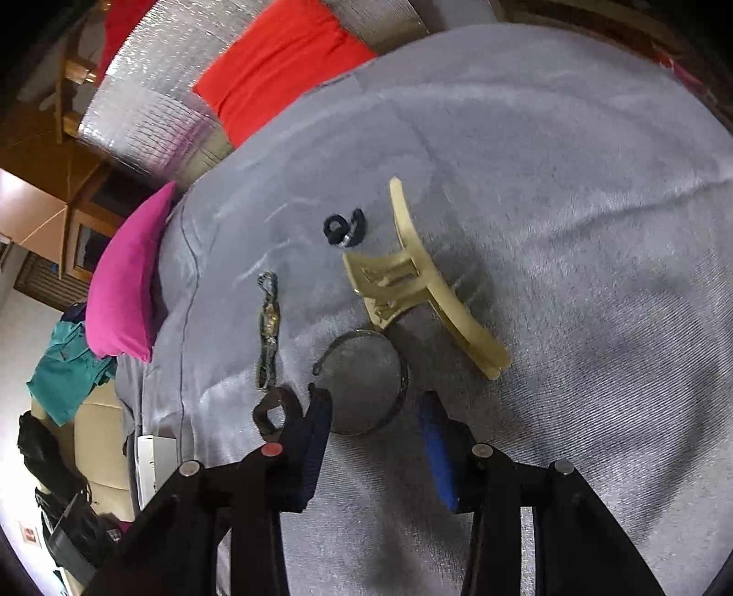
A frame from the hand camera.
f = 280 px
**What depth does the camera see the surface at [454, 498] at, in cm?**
Approximately 6.7 cm.

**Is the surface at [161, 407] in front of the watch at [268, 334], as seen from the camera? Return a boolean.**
false

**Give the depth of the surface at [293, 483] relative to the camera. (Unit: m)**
Somewhere near 0.067 m.

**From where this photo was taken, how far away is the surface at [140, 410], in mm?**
Close to 515 mm.

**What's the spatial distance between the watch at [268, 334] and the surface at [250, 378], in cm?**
roughly 4.6 cm

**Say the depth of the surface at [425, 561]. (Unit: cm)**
About 10.7 cm from the camera.

